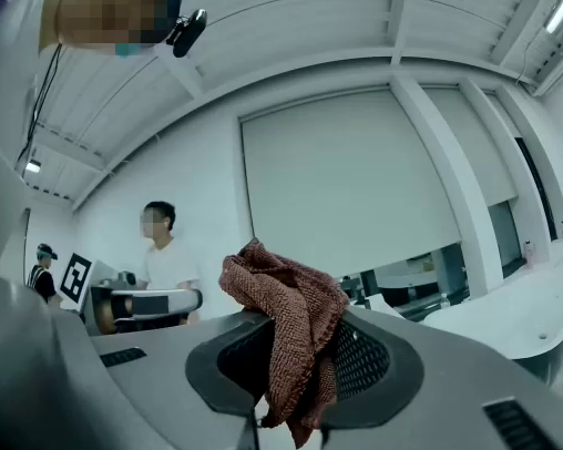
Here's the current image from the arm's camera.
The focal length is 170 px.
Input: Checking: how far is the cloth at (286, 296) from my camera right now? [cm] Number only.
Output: 8.3
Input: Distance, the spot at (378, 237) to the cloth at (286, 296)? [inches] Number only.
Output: 44.8
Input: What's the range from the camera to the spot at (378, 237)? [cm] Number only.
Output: 101.6
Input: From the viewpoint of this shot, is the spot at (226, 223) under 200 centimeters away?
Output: yes
